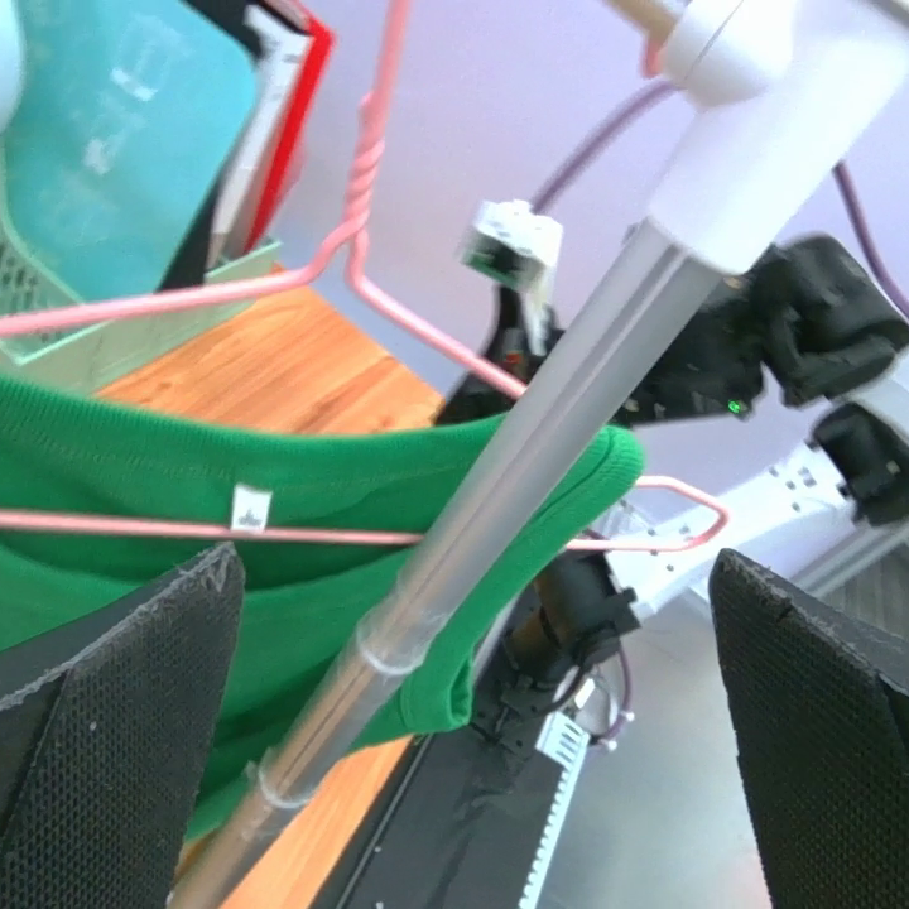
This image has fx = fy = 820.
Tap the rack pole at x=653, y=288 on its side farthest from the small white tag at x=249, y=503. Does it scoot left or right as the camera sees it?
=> left
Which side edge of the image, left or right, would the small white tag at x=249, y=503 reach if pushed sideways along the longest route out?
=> right
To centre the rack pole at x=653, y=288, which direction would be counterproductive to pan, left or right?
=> left
